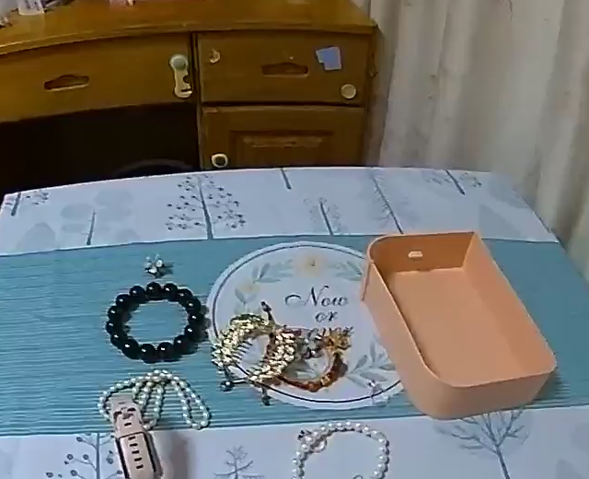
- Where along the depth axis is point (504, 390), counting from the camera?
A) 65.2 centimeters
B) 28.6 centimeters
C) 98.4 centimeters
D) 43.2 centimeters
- D) 43.2 centimeters
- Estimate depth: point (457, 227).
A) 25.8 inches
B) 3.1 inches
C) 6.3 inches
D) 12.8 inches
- A) 25.8 inches
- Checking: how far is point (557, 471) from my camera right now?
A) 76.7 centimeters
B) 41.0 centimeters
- B) 41.0 centimeters
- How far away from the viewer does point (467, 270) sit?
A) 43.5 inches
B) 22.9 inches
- B) 22.9 inches
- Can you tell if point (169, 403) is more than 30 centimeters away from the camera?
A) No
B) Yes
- B) Yes
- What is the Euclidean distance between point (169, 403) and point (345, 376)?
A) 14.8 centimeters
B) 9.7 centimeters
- A) 14.8 centimeters
